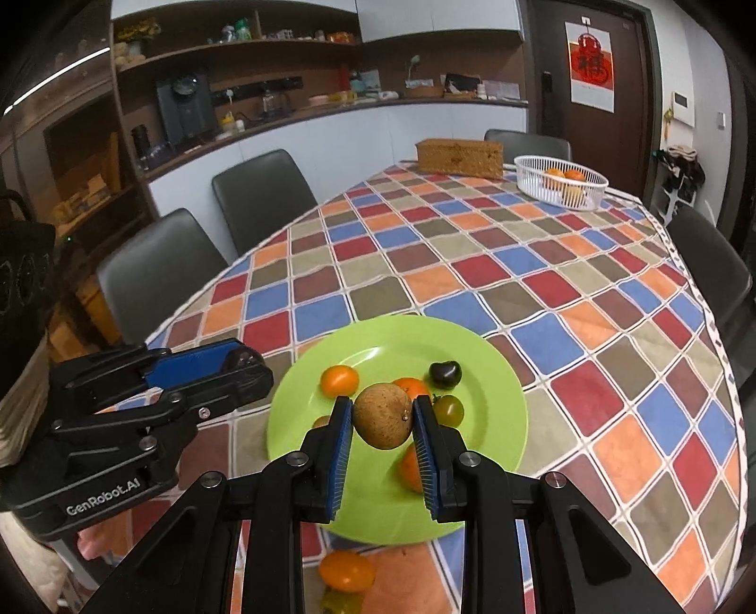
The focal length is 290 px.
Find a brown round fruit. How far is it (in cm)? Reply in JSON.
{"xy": [382, 416], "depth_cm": 10.9}
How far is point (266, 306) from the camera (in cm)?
39.4
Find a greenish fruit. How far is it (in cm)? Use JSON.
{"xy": [449, 410], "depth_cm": 21.6}
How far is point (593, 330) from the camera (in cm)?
28.1
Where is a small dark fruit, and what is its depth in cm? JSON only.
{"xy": [445, 374], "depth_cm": 24.3}
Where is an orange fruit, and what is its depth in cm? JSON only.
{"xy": [346, 571], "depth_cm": 13.5}
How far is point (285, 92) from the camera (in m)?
1.203
